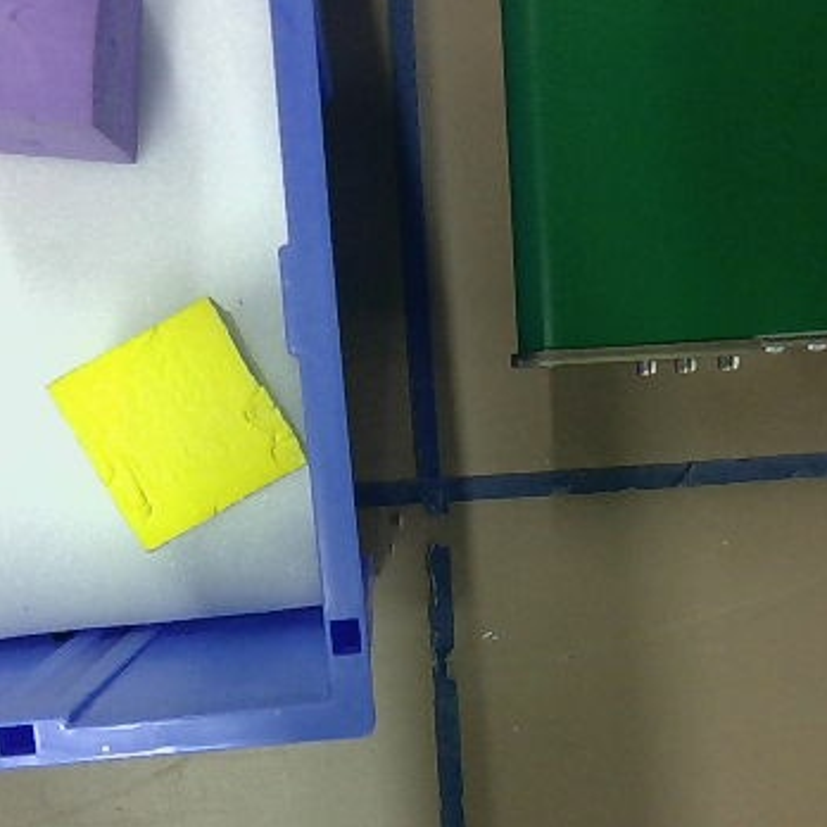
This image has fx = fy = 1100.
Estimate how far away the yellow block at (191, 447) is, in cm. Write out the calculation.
Real size ~ 6.0 cm
Endpoints: (131, 340), (226, 507)
Size in pixels = sqrt((226 - 131)**2 + (507 - 340)**2) = 192 px
Distance = focal length * real size / size in pixels = 1100 * 6.0 / 192 = 34.4 cm
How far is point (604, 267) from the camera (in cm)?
36.8
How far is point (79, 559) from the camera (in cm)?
40.7
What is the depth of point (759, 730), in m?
0.46
